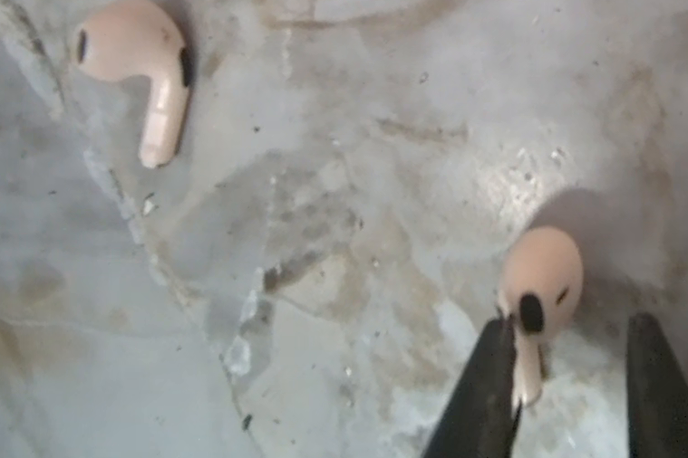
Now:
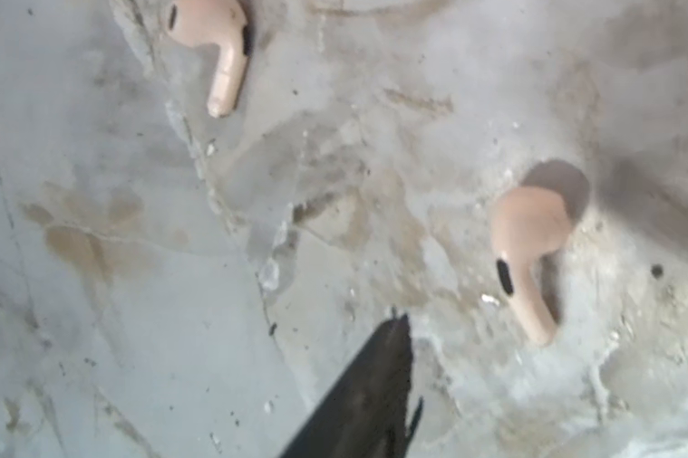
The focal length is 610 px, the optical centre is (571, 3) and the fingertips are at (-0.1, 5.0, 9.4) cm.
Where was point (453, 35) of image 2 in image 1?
[465, 46]
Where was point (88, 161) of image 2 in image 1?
out of view
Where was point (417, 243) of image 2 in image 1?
[430, 308]
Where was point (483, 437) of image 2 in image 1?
out of view
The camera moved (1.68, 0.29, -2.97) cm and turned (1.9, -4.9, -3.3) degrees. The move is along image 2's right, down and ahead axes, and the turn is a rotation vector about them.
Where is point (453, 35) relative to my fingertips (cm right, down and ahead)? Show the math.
Match in image 1: (465, 46)
Lens distortion: small
Corrected for the turn = (465, 46) rotated by (-1.9, 4.9, 3.3) degrees = (515, 61)
Disparity in x = 515 - 453 = 62 px
Pixels from centre = 515 - 571 = -56 px
Depth = (focal length × move right - pixels from centre × move ahead) / disparity = (610 × 1.68 - (-56) × (-2.97)) / 62 = (1024.8 - 166.32) / 62 = 858.48 / 62 = 13.8 cm
Right of the camera = (x - centre x) × depth / focal length = (453 - 571) × 13.8 / 610 = -2.7 cm
Down from the camera = (y - centre y) × depth / focal length = (35 - 3) × 13.8 / 610 = 0.7 cm
From the fingertips = (right, down, depth) - fingertips = (-2.7, 0.7, 13.8) - (-0.1, 5.0, 9.4) = (-2.6, -4.3, 4.4) cm
Would the fingertips close on that exact spot? no
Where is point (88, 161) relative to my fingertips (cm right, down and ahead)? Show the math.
Match in image 1: out of view, so can't triangulate
Depth by eye ≈ 18.6 cm
Right of the camera ≈ -14.8 cm
Down from the camera ≈ 4.5 cm
From the fingertips = (right, down, depth) - fingertips = (-14.8, 4.5, 18.6) - (-0.1, 5.0, 9.4) = (-14.7, -0.5, 9.2) cm
Would the fingertips close on that exact spot? no
